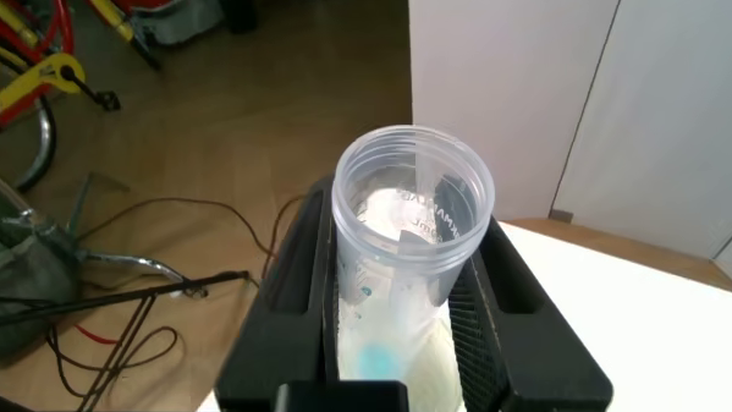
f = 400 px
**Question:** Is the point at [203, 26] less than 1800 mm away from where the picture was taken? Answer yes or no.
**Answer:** no

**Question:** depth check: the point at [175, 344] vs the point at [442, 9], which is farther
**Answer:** The point at [175, 344] is deeper.

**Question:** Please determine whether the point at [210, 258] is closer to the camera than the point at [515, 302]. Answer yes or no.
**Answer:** no

